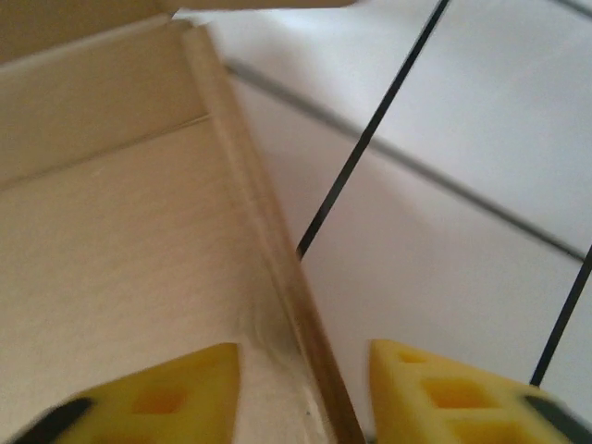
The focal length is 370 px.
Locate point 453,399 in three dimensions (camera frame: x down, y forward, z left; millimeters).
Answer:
(34, 71, -31)

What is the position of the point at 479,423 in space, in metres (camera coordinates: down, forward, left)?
(0.031, 0.057, -0.029)

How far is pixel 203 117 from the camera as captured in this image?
0.143 metres

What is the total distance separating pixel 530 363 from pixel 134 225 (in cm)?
15.6

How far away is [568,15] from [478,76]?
0.050 meters

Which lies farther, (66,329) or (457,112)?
(457,112)

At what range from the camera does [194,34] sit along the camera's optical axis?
15.1 cm

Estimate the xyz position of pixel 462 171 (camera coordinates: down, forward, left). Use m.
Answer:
(-0.022, 0.146, -0.067)

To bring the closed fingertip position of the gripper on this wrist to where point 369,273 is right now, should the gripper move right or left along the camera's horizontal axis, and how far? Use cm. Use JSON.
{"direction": "right", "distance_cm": 2.6}

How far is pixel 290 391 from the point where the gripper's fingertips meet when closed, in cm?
4.2

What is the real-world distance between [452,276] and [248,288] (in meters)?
0.078

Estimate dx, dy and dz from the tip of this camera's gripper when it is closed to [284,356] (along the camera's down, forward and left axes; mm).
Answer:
(12, 36, 6)

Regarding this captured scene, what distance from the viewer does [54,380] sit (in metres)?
0.127

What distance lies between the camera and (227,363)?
8.0 centimetres

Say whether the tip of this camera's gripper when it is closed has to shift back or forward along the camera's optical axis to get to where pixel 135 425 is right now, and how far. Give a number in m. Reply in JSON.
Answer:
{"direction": "back", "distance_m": 0.035}

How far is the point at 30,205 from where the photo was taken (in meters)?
0.135

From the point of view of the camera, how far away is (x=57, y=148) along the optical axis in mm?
138

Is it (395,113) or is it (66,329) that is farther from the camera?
(395,113)

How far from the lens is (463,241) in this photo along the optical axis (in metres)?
0.142

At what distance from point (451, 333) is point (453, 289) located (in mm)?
17

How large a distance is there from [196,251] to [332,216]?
0.053 metres

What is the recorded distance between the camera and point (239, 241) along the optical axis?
0.135m

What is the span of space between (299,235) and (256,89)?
6.3 centimetres

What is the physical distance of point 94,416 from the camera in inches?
2.33
